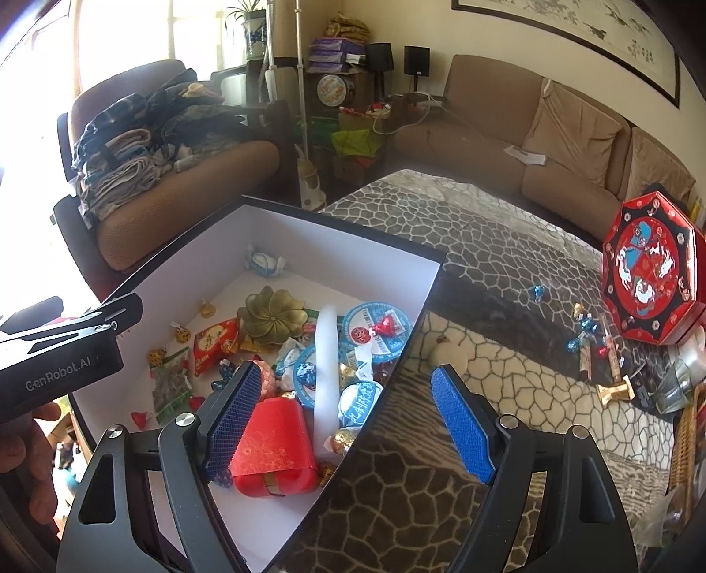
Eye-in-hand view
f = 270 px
Input: Say whether the spot at (323, 169) is located less than 100 centimeters from the camera that shot this. Yes or no?
Output: no
Input: Assess if the spot at (163, 409) is at a larger distance from the camera than the spot at (277, 273). Yes or no?
Output: no
Input: Tell me the distance from the viewpoint to the spot at (358, 117). Measure in centimetres. No need to be exact. Leave out the unit.
Output: 125
Input: the depth at the spot at (489, 279) in centimetres? No need to be exact. Leave out the unit.
Output: 40
